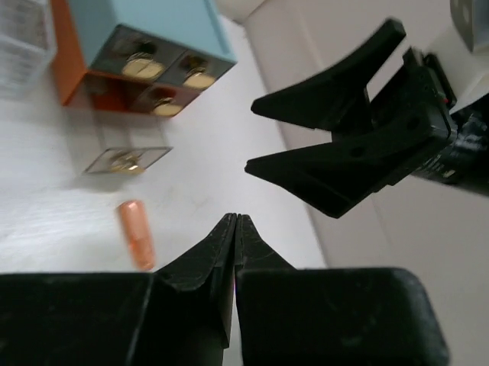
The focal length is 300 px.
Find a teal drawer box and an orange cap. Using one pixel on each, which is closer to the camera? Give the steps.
Teal drawer box: at (131, 38), depth ≈ 27.7 cm
Orange cap: at (131, 211), depth ≈ 35.4 cm
Comparison: 27.7 < 35.4
Answer: teal drawer box
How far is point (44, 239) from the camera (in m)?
0.289
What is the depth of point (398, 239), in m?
0.573
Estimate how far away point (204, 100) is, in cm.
56.1
